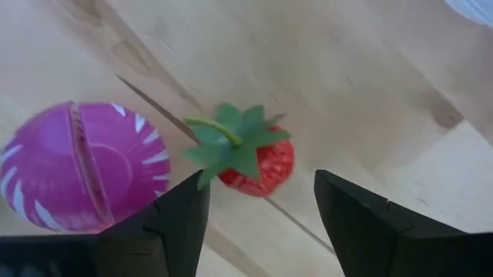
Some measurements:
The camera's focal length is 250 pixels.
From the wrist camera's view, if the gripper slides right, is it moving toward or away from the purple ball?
away from

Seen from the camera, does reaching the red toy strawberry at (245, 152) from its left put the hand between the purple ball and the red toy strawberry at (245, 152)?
yes

